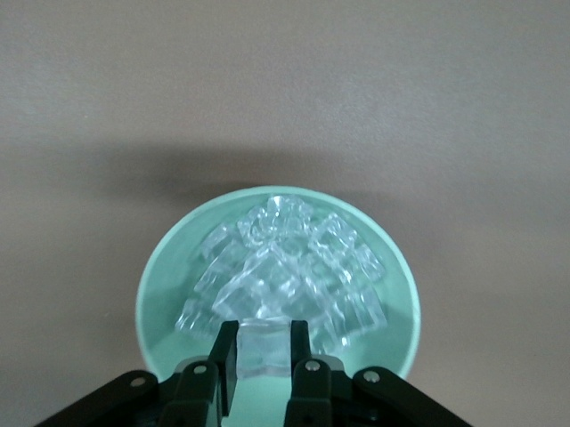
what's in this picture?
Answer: a black gripper is holding a clear cube over a mint green bowl full of clear, ice-like cubes on a plain greyish-beige surface.
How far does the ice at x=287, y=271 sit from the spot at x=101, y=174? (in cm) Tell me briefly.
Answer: The distance from the spot at x=101, y=174 to the ice at x=287, y=271 is 12.6 cm.
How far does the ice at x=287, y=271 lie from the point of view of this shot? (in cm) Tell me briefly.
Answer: The camera sees the ice at x=287, y=271 at a depth of 18.6 cm.
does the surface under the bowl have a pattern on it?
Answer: no, it looks plain, with just some soft shadows across it.
